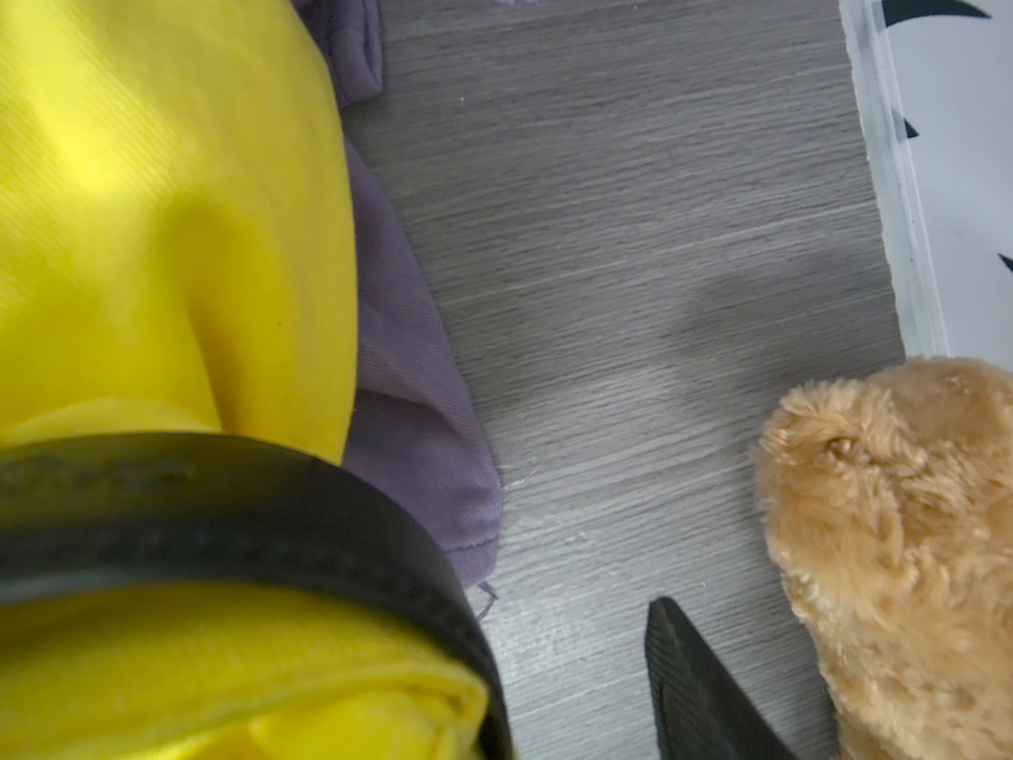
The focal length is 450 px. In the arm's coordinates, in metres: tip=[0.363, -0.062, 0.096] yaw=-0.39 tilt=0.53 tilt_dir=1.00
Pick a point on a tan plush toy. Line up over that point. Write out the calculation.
Tan plush toy: at (972, 548)
Spot straight below the gripper: (529, 511)
Offset right in the image ≈ 0.109 m
Offset up in the image ≈ 0.008 m (measured parallel to the ground, though from here the point appears below the landing spot)
Image right, in the arm's axes = (cos(yaw), sin(yaw)) = (cos(-0.39), sin(-0.39)) = (0.925, -0.380)
Image up, in the arm's axes = (-sin(yaw), cos(yaw)) = (0.380, 0.925)
Move = offset right × image right + offset up × image up = 0.109 × (0.925, -0.380) + 0.008 × (0.380, 0.925) = (0.104, -0.034) m
Goal = tip + move = (0.363, -0.062) + (0.104, -0.034) = (0.467, -0.096) m
Length of the move = √(0.104² + (-0.034)²) = 0.109 m
Lined up before moving (within 0.02 m)? 0.109 ≥ 0.02, so no
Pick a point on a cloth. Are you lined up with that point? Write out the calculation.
Cloth: at (100, 199)
Spot straight below the gripper: (529, 511)
Offset right in the image ≈ -0.084 m
Offset up in the image ≈ 0.076 m
Image right, in the arm's axes = (cos(yaw), sin(yaw)) = (cos(-0.39), sin(-0.39)) = (0.925, -0.380)
Image up, in the arm's axes = (-sin(yaw), cos(yaw)) = (0.380, 0.925)
Move = offset right × image right + offset up × image up = -0.084 × (0.925, -0.380) + 0.076 × (0.380, 0.925) = (-0.049, 0.102) m
Goal = tip + move = (0.363, -0.062) + (-0.049, 0.102) = (0.314, 0.040) m
Length of the move = √((-0.049)² + 0.102²) = 0.113 m
Lined up (within 0.02 m)? 0.113 ≥ 0.02, so no
